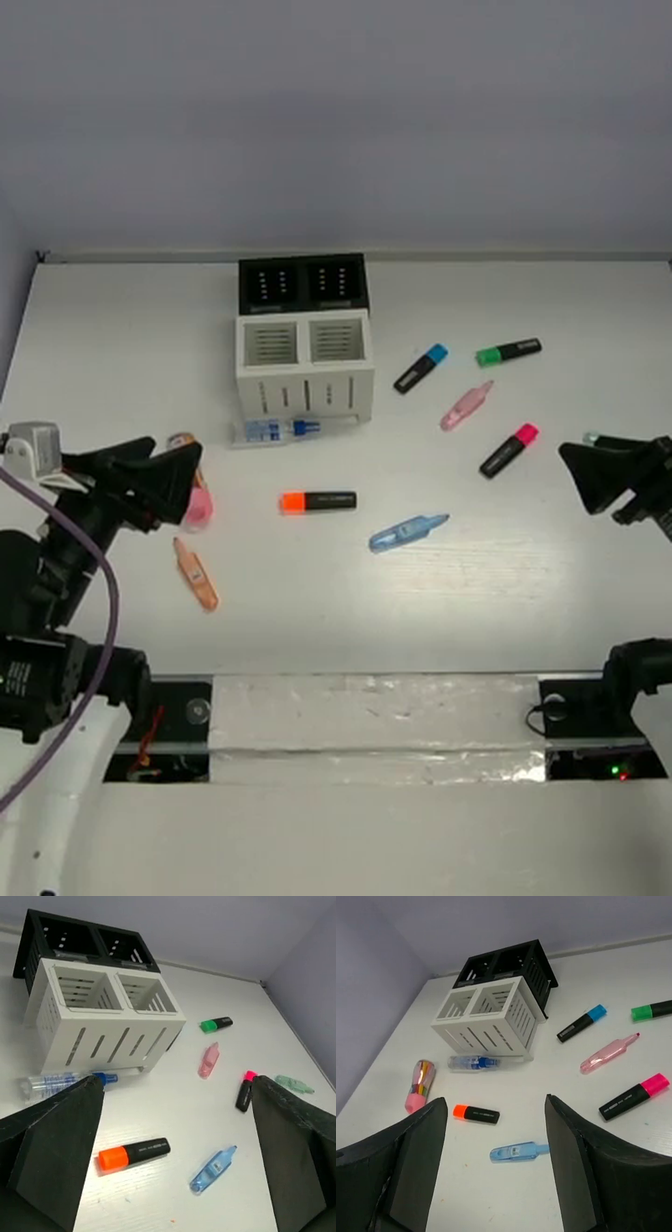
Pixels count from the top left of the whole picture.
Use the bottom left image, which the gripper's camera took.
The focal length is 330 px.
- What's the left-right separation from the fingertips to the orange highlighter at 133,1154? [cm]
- Left: 6.6 centimeters
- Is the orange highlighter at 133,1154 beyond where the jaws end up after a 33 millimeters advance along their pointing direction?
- Yes
